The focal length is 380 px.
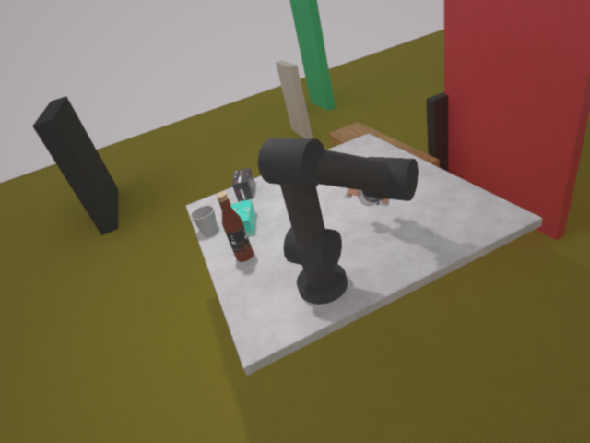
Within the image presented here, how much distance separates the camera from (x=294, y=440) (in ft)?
4.700

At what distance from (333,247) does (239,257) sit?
0.378m

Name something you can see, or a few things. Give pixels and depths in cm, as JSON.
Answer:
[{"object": "box", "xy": [243, 185], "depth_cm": 147.6}, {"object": "cup", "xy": [206, 222], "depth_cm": 131.7}, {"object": "bottle", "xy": [234, 230], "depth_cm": 112.7}]

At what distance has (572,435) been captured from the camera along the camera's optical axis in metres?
1.248

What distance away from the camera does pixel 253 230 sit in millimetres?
1305

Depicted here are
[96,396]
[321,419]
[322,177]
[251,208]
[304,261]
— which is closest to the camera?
[322,177]

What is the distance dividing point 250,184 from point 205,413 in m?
0.978

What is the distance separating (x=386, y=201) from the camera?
1122 mm

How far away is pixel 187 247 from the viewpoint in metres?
2.673

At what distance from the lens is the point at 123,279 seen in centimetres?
253.7

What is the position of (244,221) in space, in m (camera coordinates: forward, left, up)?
(1.271, 0.167, 0.002)

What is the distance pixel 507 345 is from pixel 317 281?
3.458 ft

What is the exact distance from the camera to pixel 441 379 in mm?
1496

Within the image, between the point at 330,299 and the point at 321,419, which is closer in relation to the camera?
the point at 330,299

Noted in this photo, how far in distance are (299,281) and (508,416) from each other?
957mm

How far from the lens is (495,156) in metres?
2.105

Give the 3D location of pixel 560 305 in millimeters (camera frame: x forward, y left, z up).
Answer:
(1646, -1145, -359)

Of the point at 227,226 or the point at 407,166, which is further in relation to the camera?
the point at 227,226
